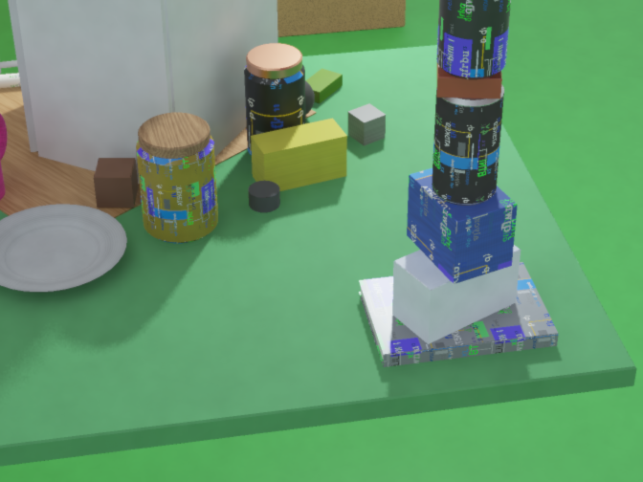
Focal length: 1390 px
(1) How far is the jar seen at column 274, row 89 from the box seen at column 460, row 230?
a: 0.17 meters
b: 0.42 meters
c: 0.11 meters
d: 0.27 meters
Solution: b
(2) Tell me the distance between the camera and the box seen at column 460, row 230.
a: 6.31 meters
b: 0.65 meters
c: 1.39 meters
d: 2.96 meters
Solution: c
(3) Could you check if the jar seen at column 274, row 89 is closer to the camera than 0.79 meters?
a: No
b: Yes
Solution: a
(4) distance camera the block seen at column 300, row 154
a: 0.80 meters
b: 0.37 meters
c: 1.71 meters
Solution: c
